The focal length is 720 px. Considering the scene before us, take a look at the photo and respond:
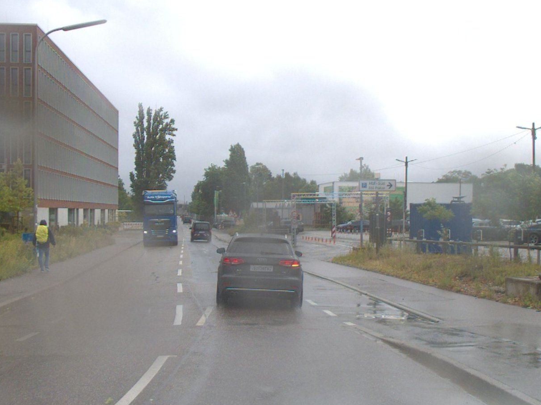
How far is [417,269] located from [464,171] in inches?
357

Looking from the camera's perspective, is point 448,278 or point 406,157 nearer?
point 448,278

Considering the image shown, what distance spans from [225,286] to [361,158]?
22.1 metres

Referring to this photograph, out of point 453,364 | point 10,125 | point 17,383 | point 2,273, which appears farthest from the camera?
point 10,125

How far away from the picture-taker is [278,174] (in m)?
30.9

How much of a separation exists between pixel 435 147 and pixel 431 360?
2305 cm

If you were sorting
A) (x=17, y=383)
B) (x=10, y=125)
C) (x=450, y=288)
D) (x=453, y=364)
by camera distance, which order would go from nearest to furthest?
(x=17, y=383)
(x=453, y=364)
(x=450, y=288)
(x=10, y=125)

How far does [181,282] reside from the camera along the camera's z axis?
2017 centimetres

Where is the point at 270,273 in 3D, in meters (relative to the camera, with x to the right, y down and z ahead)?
(0.01, 1.30, 13.76)

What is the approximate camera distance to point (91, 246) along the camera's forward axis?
44.1m

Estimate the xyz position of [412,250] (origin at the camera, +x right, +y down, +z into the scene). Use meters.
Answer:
(5.63, 1.83, 28.79)

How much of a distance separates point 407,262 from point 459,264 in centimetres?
303

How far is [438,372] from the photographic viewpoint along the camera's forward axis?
786 centimetres

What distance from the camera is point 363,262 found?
92.8 feet

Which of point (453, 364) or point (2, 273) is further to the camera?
point (2, 273)

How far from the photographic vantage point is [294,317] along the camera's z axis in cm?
1303

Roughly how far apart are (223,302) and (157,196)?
4069cm

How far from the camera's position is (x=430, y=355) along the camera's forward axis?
8.69m

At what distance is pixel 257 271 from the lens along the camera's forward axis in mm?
13699

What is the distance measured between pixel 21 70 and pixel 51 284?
203 feet

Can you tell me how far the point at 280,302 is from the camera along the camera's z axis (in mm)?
13734

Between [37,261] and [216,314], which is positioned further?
[37,261]

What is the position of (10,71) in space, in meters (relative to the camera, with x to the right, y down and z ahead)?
(-27.35, -13.13, 75.97)
